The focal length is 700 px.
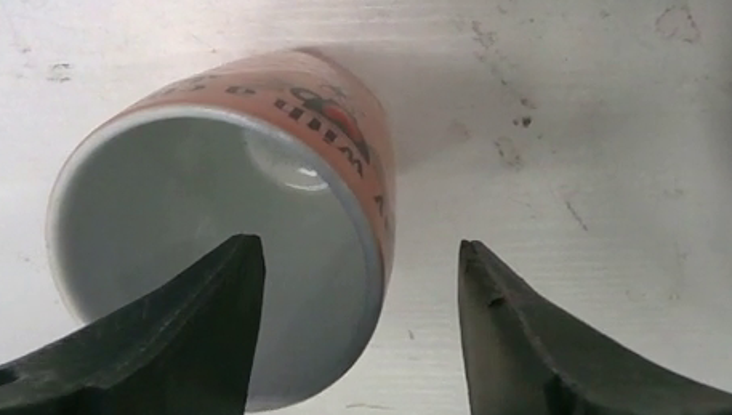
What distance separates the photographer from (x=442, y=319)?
0.782 feet

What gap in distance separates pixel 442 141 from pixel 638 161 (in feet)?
0.192

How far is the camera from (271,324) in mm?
164

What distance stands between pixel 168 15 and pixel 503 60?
10.1cm

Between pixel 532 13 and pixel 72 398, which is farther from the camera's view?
pixel 532 13

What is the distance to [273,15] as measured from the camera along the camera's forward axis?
0.203 m

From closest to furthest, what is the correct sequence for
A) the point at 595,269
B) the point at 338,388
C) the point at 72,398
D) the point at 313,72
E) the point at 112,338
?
the point at 72,398 < the point at 112,338 < the point at 313,72 < the point at 595,269 < the point at 338,388

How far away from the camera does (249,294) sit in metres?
0.135

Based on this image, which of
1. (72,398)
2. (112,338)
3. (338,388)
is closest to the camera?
(72,398)

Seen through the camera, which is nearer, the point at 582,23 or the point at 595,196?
the point at 582,23

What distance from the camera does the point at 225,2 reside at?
20.3cm

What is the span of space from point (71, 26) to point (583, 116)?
15.9cm

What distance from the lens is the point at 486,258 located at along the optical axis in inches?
4.95

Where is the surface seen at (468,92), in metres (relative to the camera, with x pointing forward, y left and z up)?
(0.203, -0.030, 0.034)

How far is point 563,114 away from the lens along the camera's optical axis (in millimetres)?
202

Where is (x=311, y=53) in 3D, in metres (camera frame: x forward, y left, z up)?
(0.205, 0.016, 0.046)

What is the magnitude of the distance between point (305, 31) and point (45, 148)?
0.328 feet

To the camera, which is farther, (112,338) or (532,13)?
(532,13)

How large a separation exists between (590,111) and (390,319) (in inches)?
3.82

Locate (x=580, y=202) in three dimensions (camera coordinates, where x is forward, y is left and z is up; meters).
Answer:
(0.213, -0.066, 0.002)

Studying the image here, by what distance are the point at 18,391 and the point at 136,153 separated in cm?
8.8

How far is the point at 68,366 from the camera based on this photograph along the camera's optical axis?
8.0cm

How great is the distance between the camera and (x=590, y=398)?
6.6 cm
